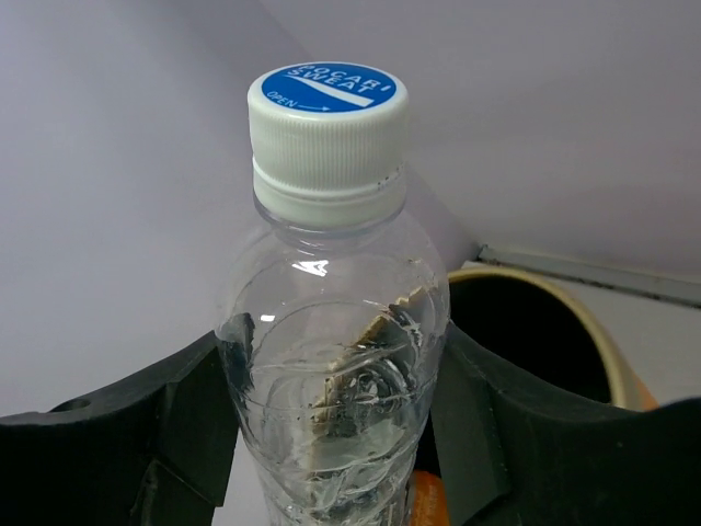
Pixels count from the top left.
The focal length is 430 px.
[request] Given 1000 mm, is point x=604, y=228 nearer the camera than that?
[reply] Yes.
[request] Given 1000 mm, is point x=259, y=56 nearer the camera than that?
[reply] Yes.
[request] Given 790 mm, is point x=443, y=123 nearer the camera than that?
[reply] Yes.
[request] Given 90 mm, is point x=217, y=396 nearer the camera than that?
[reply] No.
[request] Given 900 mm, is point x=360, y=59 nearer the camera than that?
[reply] Yes.
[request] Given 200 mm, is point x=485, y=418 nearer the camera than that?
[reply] Yes.
